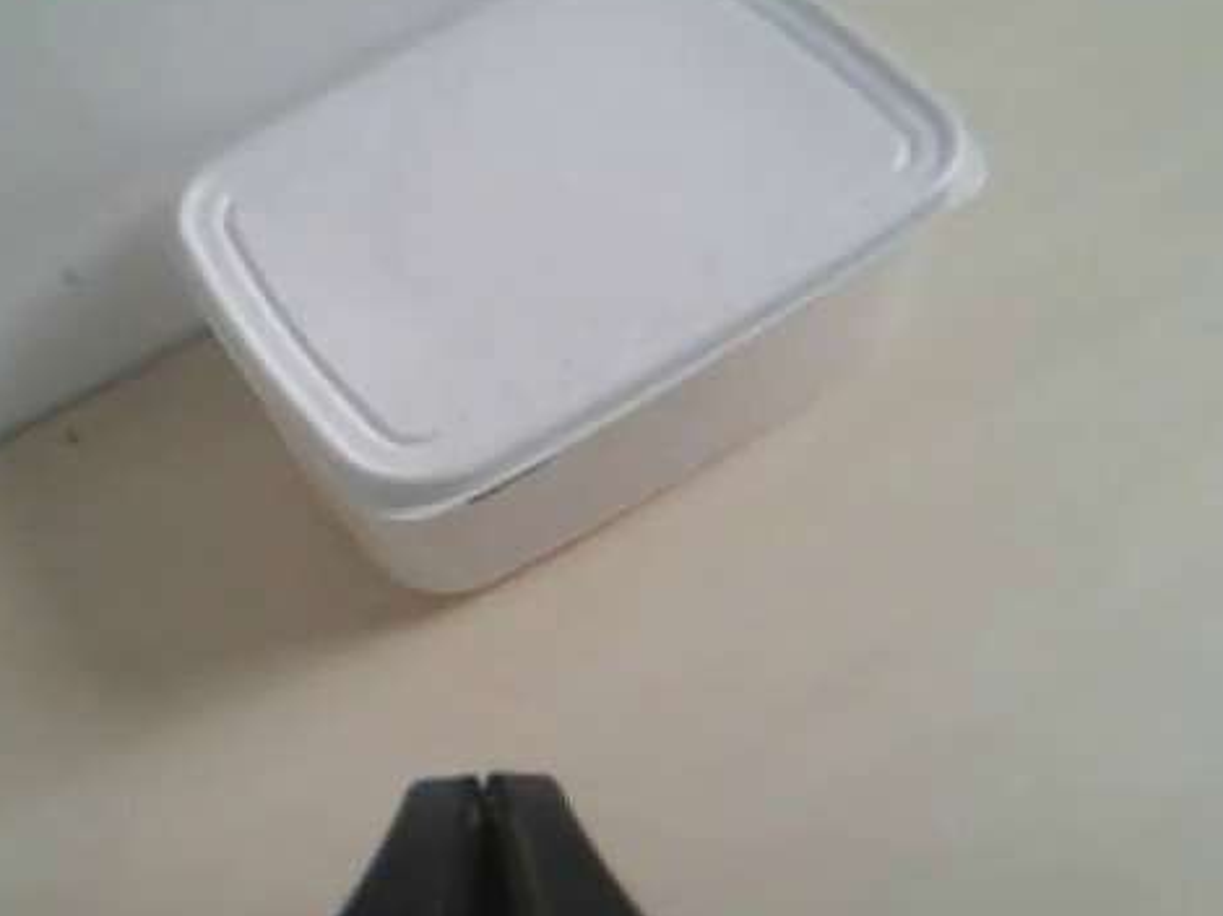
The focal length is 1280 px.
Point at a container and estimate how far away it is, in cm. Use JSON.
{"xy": [578, 222], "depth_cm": 33.1}
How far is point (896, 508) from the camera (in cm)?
35.1
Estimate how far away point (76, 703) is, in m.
0.346
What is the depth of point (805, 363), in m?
0.348
